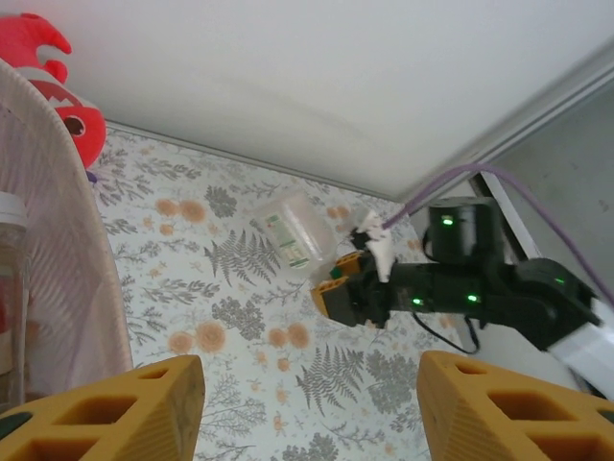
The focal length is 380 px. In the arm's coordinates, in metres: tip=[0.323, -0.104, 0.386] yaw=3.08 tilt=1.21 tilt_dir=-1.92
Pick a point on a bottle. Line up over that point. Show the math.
Bottle: at (17, 298)
Where the gripper would land: below the image
Gap right in the image ≈ -0.078 m
Gap up in the image ≈ 0.070 m
Image right, in the arm's axes = (cos(yaw), sin(yaw)) = (cos(3.08), sin(3.08)) = (-0.998, 0.062)
Image up, in the arm's axes = (-sin(yaw), cos(yaw)) = (-0.062, -0.998)
Move = gap right · image right + gap up · image up = -0.078 · (-0.998, 0.062) + 0.070 · (-0.062, -0.998) = (0.074, -0.075) m
New position = tip + move = (0.323, -0.104) + (0.074, -0.075) = (0.397, -0.179) m
Distance to move = √(0.074² + (-0.075)²) = 0.105 m
Already lined up (within 0.02 m)? 0.105 ≥ 0.02, so no
